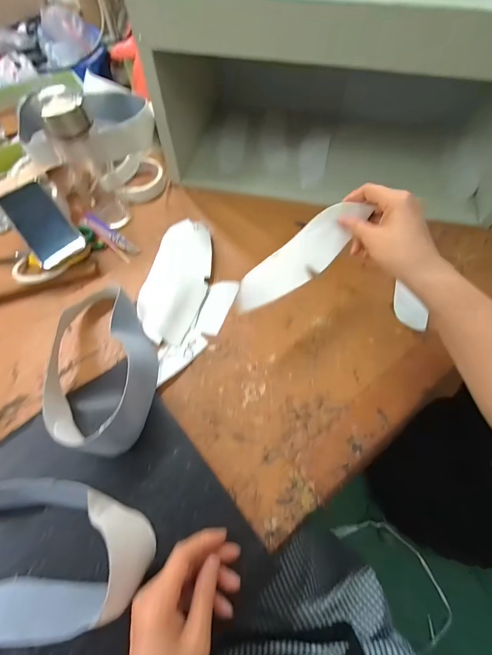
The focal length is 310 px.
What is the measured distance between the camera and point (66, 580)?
315 mm

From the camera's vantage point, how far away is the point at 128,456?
0.369 m

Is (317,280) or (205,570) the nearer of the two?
(205,570)

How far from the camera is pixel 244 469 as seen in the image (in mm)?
379

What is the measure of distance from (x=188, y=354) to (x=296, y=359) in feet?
0.512

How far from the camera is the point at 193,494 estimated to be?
34.9 centimetres

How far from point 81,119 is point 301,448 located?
53.1cm

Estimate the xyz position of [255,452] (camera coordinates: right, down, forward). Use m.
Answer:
(0.012, 0.156, 0.388)

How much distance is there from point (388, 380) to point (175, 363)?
29.5 cm

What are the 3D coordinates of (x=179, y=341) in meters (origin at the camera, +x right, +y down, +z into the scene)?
(-0.097, 0.021, 0.456)

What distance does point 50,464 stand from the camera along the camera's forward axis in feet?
1.146

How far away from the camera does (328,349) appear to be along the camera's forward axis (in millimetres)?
452

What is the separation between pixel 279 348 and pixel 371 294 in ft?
0.580

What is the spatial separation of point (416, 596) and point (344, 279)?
3.078 feet

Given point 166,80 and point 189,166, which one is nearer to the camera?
point 166,80

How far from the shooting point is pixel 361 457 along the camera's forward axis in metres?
0.381

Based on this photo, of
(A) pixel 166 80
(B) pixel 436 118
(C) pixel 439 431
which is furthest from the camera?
(C) pixel 439 431

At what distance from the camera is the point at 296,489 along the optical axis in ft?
1.204

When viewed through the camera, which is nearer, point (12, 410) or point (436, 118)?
point (12, 410)

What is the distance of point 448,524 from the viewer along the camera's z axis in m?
0.899

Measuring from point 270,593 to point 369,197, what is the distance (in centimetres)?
49.1

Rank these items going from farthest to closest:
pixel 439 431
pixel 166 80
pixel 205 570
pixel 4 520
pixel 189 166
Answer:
pixel 439 431 → pixel 189 166 → pixel 166 80 → pixel 4 520 → pixel 205 570

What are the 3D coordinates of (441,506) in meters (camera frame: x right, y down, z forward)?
(0.577, 0.528, 0.916)
